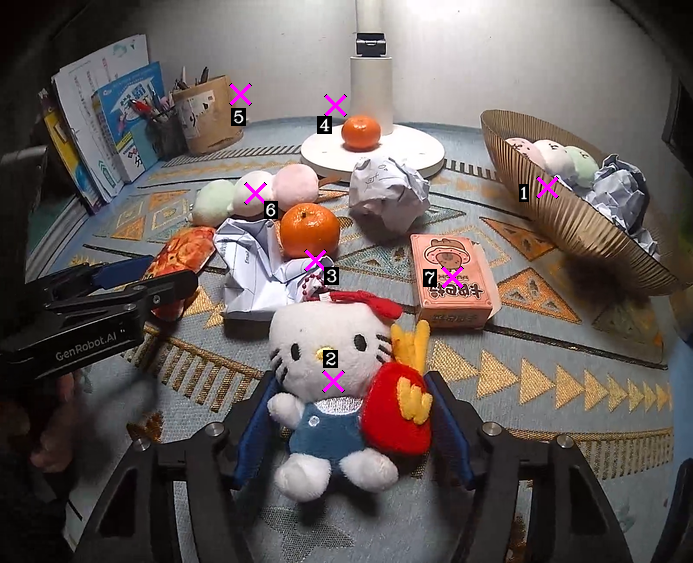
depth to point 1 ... 12 cm
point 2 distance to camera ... 10 cm
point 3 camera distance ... 14 cm
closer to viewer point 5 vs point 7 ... point 7
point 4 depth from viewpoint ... 31 cm
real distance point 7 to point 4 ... 33 cm
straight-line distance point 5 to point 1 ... 45 cm
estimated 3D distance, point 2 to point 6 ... 16 cm
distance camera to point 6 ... 19 cm
